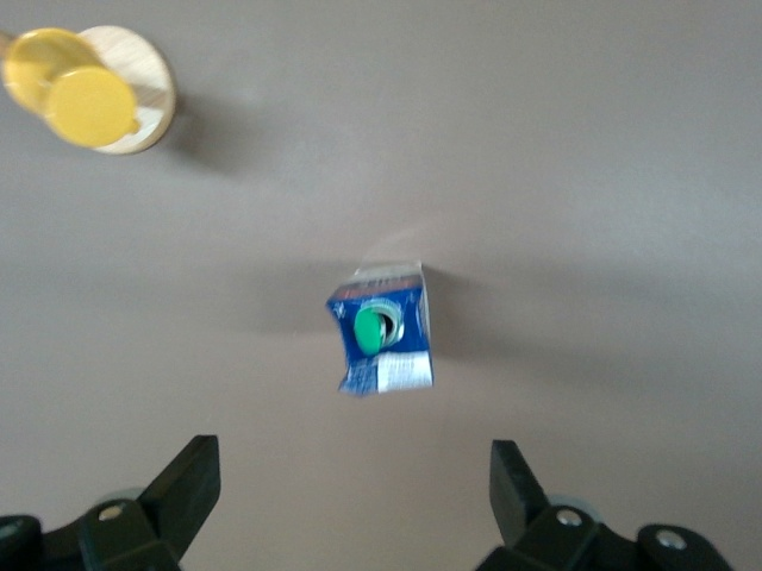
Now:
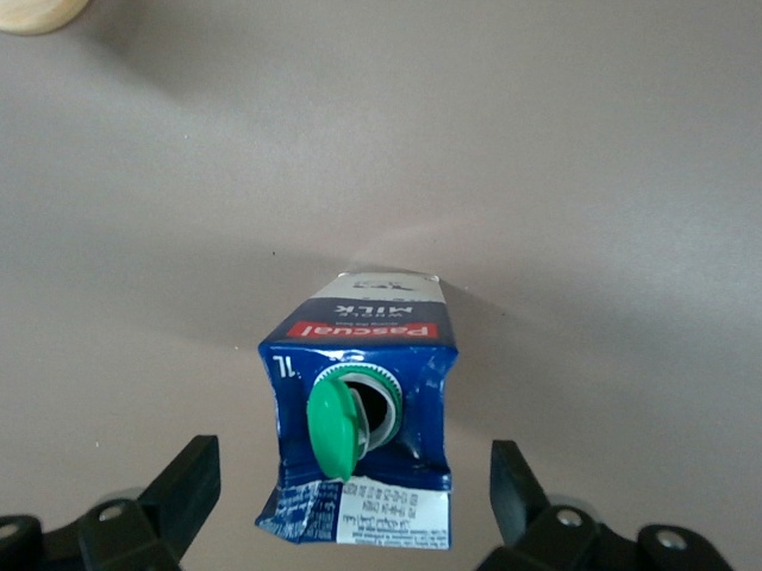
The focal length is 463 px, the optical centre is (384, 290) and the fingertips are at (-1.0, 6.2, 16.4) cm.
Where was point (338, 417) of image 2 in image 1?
[370, 323]
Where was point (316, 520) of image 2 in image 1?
[368, 379]
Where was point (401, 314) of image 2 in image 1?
[395, 282]
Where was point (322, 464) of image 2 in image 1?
[365, 351]
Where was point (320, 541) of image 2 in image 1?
[372, 390]
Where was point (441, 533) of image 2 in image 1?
[427, 374]
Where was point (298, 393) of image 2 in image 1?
[348, 324]
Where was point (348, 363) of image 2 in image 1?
[371, 305]
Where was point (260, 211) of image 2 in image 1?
[296, 239]
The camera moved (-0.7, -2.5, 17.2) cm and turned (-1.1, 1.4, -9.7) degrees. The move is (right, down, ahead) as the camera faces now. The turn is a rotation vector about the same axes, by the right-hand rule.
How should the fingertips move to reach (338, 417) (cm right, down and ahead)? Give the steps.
Match in image 1: (370, 323)
Lens distortion: small
Without the rotation = (370, 323) rotated by (1.1, -1.4, 9.7) degrees = (354, 310)
Disparity in y = 310 - 417 = -107 px
Pixels from centre = 310 - 290 = 20 px
Depth = (focal length · move down - pixels from centre · move ahead) / disparity = (463 · (-2.5) - 20 · 17.2) / (-107) = (-1157.5 - 344) / (-107) = -1501.5 / (-107) = 14.0 cm
Right of the camera = (x - centre x) · depth / focal length = (338 - 384) · 14.0 / 463 = -1.4 cm
Down from the camera = (y - centre y) · depth / focal length = (417 - 290) · 14.0 / 463 = 3.8 cm
From the fingertips = (right, down, depth) - fingertips = (-1.4, 3.8, 14.0) - (-1.0, 6.2, 16.4) = (-0.4, -2.4, -2.4) cm
If I closed now, would that point be between the fingertips? no
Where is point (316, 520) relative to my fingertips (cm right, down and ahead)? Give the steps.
Match in image 1: (368, 379)
Lens distortion: small
Without the rotation = (368, 379) rotated by (1.1, -1.4, 9.7) degrees = (343, 365)
Disparity in y = 365 - 520 = -155 px
Pixels from centre = 365 - 290 = 75 px
Depth = (focal length · move down - pixels from centre · move ahead) / disparity = (463 · (-2.5) - 75 · 17.2) / (-155) = (-1157.5 - 1290) / (-155) = -2447.5 / (-155) = 15.8 cm
Right of the camera = (x - centre x) · depth / focal length = (316 - 384) · 15.8 / 463 = -2.3 cm
Down from the camera = (y - centre y) · depth / focal length = (520 - 290) · 15.8 / 463 = 7.8 cm
From the fingertips = (right, down, depth) - fingertips = (-2.3, 7.8, 15.8) - (-1.0, 6.2, 16.4) = (-1.3, 1.6, -0.6) cm
If I closed now, would that point be between the fingertips? maybe
